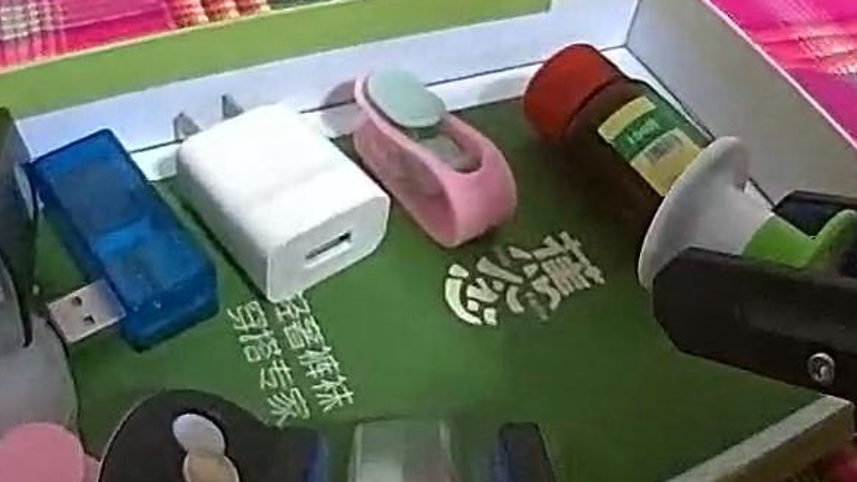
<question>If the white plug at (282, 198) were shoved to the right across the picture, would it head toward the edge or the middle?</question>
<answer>the middle</answer>
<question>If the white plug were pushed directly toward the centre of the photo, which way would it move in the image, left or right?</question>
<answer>right</answer>
